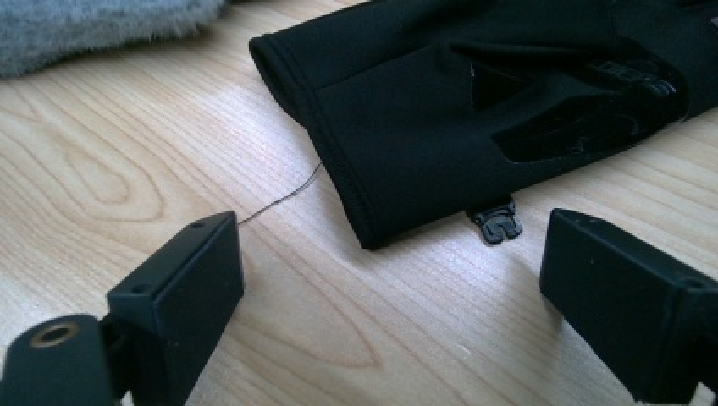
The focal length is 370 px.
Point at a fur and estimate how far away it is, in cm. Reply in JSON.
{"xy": [51, 29], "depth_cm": 13.3}
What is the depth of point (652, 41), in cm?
12.7
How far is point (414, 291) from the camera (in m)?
0.10
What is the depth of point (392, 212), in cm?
9.9
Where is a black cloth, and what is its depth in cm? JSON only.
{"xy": [458, 97], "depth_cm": 11.7}
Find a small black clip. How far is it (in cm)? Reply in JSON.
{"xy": [491, 215], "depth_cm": 10.8}
